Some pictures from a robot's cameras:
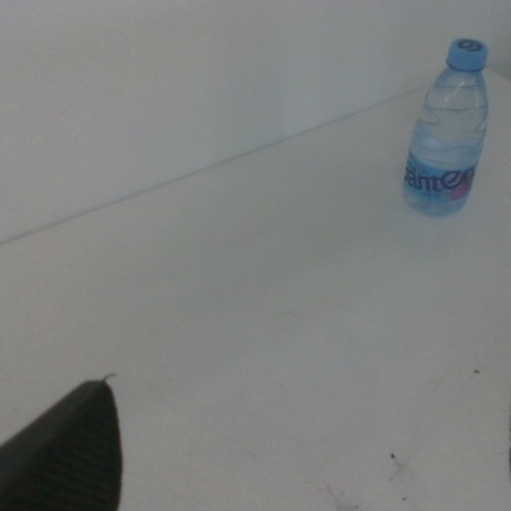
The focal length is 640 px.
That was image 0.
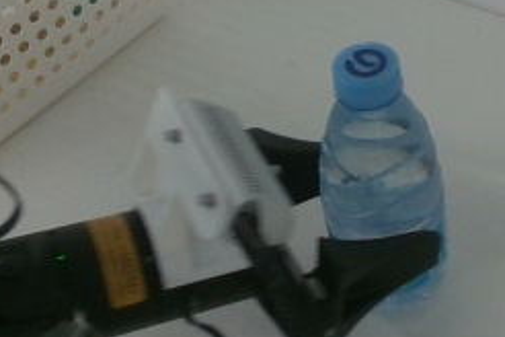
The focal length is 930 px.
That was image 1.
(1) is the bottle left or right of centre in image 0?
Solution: right
